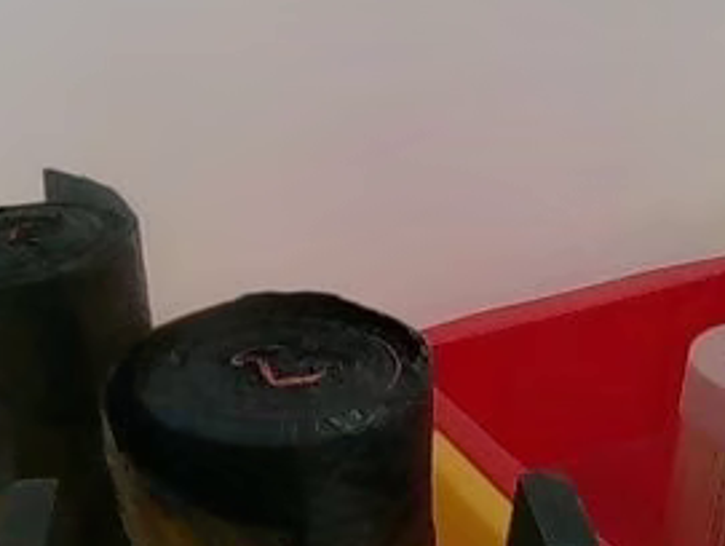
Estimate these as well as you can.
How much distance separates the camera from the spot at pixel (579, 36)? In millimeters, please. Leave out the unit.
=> 448
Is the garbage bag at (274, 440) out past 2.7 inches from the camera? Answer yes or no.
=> Yes
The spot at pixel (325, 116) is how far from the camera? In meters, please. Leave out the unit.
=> 0.410
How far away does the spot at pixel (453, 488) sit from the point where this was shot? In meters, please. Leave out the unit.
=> 0.290
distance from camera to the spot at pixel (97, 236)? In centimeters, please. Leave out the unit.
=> 21.5
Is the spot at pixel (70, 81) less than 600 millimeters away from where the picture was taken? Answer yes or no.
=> Yes
